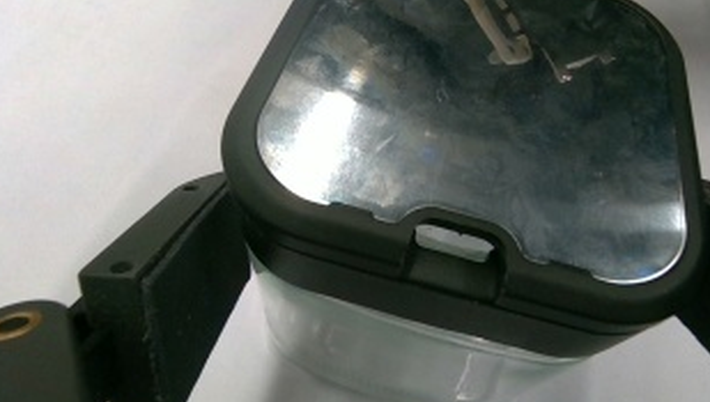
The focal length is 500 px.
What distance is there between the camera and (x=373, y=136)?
2.78 inches

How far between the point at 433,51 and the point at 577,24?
0.089 ft

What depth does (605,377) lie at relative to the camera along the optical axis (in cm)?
14.4

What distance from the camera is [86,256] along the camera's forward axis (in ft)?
0.513

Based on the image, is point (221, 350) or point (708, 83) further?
point (708, 83)

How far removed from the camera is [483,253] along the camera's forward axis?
6.5cm

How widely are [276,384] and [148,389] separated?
0.073m

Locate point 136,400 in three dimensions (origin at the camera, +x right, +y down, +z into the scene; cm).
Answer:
(-3.0, 2.8, 7.2)

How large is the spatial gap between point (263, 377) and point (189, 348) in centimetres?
6.6

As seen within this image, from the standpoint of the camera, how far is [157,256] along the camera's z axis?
2.81 inches

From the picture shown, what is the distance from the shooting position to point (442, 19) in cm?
8.2

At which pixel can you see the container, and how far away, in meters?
(462, 111), 0.074 meters

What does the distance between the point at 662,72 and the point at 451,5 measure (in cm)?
3.7

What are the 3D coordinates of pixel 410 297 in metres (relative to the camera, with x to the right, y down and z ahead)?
(0.008, 0.013, 0.069)

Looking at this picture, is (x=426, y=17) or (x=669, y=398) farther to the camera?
(x=669, y=398)

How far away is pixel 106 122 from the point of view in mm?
183

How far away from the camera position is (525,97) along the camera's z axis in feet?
0.246

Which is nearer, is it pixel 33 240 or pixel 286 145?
pixel 286 145
